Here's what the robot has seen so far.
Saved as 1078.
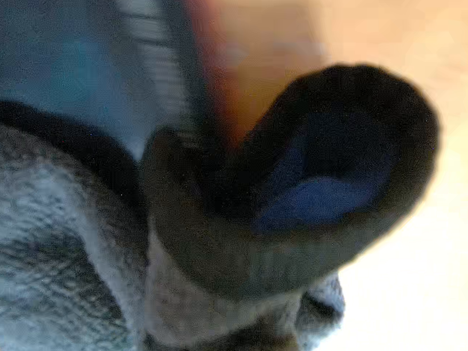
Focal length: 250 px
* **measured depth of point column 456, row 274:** 10.1 cm
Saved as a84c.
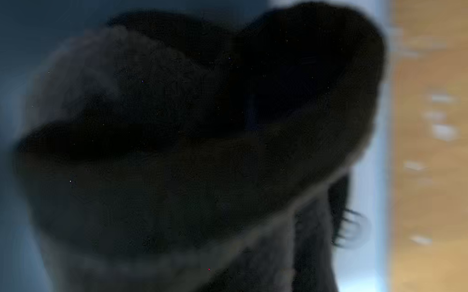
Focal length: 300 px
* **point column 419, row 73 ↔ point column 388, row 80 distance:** 1.0 cm
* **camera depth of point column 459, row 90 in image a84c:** 9.9 cm
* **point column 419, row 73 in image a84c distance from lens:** 9.6 cm
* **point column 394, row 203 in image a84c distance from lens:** 10.5 cm
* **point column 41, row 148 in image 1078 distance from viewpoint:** 7.3 cm
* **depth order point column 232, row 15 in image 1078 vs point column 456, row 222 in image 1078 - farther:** point column 456, row 222 in image 1078
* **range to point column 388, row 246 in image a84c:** 10.8 cm
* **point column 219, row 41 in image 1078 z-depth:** 6.8 cm
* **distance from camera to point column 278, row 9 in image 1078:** 6.7 cm
